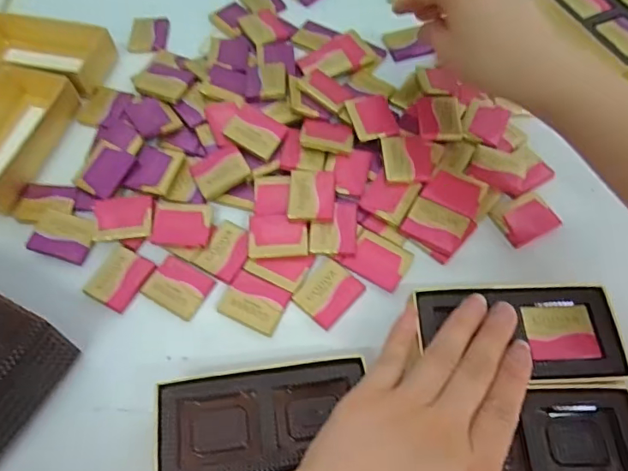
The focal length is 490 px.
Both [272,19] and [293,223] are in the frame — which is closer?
[293,223]

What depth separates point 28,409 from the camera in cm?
27.4

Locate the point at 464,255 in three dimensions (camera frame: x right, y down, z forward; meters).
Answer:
(0.103, 0.014, 0.335)

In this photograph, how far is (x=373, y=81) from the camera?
41.1 centimetres

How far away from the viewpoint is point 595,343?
0.907 ft

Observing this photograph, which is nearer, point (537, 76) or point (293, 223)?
point (537, 76)

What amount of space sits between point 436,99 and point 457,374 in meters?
0.22

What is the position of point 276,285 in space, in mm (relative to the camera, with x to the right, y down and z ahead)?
(-25, 33, 322)

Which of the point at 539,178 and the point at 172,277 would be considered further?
the point at 539,178

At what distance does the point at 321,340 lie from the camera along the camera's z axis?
310mm

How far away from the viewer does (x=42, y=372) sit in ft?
0.90

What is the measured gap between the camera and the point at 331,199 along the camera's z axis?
344mm

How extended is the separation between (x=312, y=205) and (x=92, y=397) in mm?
182

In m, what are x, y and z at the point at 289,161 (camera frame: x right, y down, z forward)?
(-0.018, -0.054, 0.356)

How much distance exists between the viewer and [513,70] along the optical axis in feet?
0.95

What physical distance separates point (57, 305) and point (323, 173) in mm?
198

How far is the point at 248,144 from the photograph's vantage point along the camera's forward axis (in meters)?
0.36

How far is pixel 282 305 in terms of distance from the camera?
316mm

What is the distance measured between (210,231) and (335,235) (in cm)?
8.6

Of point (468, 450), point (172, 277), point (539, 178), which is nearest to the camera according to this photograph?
point (468, 450)

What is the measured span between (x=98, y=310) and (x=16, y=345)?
0.07 meters

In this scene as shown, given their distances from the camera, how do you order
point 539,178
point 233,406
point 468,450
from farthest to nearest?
point 539,178, point 233,406, point 468,450

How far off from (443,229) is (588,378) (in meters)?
0.12
